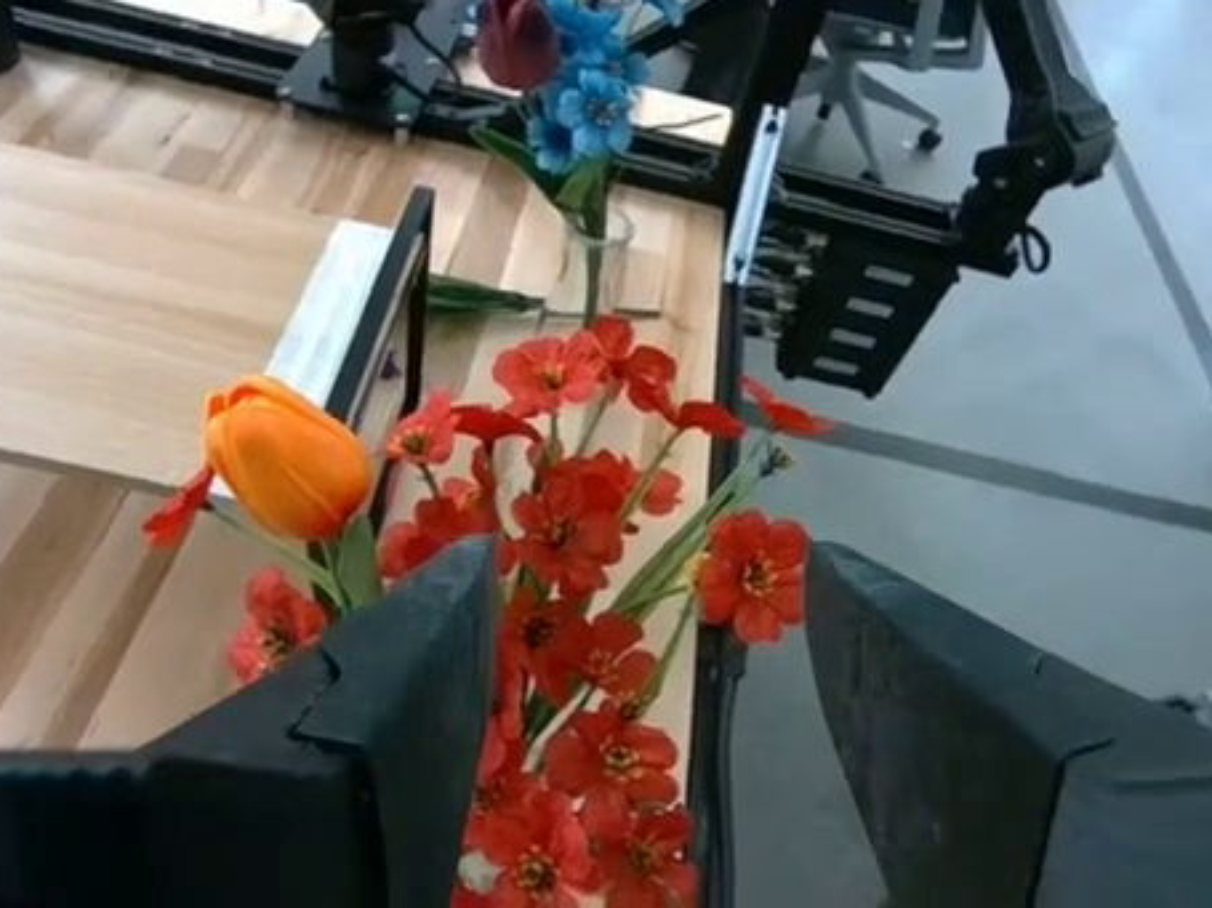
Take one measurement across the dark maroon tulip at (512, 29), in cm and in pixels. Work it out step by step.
Physical span ≈ 3.5 cm
Edge pixels: (478, 29), (555, 29)
Span in pixels = 555 - 478 = 77 px
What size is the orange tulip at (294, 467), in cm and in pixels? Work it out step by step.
Physical span ≈ 4.4 cm
Edge pixels: (218, 391), (348, 521)
Span in pixels = √((348 - 218)² + (521 - 391)²) = 184 px
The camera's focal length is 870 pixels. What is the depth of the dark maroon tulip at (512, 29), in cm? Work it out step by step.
Distance = focal length × physical span / span in pixels = 870 × 3.5 / 77 = 39.5 cm
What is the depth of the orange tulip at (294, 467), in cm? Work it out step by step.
Distance = focal length × physical span / span in pixels = 870 × 4.4 / 184 = 20.8 cm
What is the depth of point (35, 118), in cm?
72.4
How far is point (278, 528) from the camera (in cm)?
21.4
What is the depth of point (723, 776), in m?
0.468
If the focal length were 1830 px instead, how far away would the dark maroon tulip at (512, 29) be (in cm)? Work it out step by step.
Distance = focal length × physical span / span in pixels = 1830 × 3.5 / 77 = 83.2 cm
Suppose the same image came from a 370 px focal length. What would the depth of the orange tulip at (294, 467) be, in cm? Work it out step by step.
Distance = focal length × physical span / span in pixels = 370 × 4.4 / 184 = 8.8 cm
